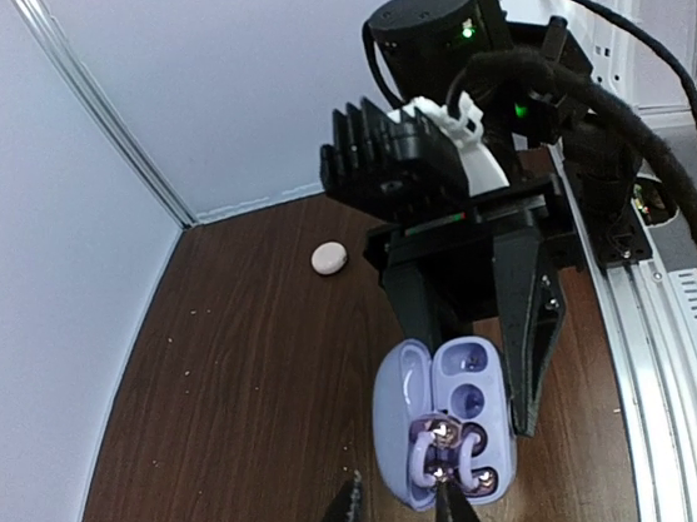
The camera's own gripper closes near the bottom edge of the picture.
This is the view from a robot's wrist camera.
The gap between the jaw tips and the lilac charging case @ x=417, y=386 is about 60 millimeters.
